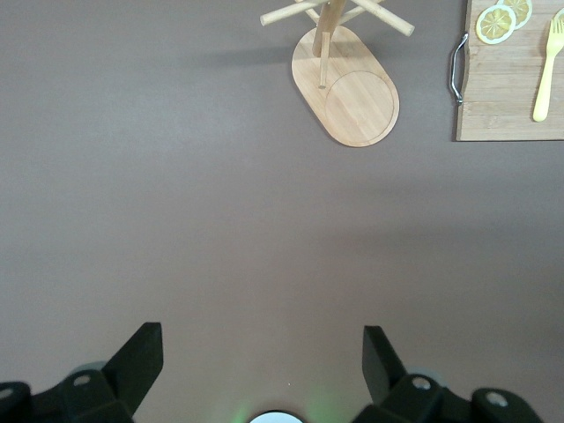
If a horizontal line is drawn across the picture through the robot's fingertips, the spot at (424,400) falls below it.
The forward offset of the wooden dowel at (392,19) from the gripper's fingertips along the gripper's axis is 180 mm.
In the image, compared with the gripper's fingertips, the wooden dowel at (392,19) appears higher.
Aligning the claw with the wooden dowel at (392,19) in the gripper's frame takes 113 mm to the right and 234 mm up.
